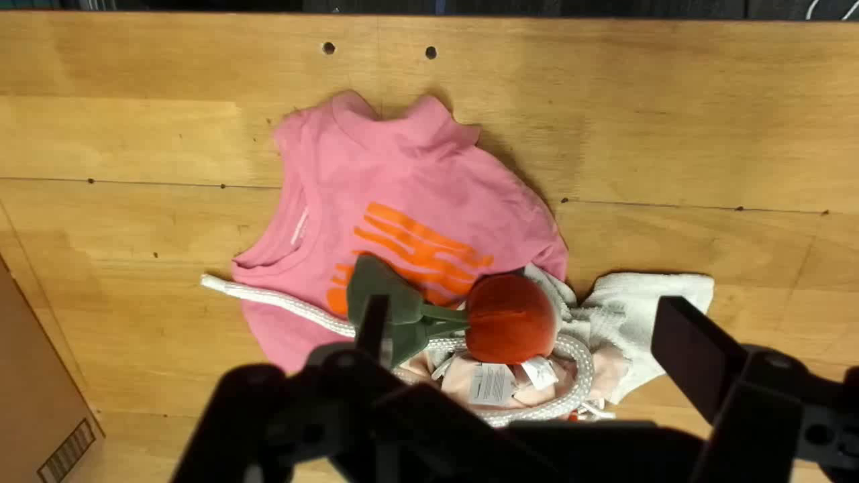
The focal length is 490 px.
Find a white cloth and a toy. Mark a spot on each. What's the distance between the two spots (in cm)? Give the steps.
White cloth: pixel (624, 317), depth ≈ 44.3 cm
Toy: pixel (512, 318), depth ≈ 38.3 cm
Offset in the image plane ≈ 11.1 cm
Depth offset = 44.3 − 38.3 = 6.0 cm
Distance = √(offset in the image plane² + depth offset²) = √(11.1² + 6.0²) = 12.6 cm
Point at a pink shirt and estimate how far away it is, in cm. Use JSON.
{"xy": [402, 171], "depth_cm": 39.7}
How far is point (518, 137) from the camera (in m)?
0.402
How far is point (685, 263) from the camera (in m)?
0.441
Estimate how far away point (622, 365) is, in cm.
43.8
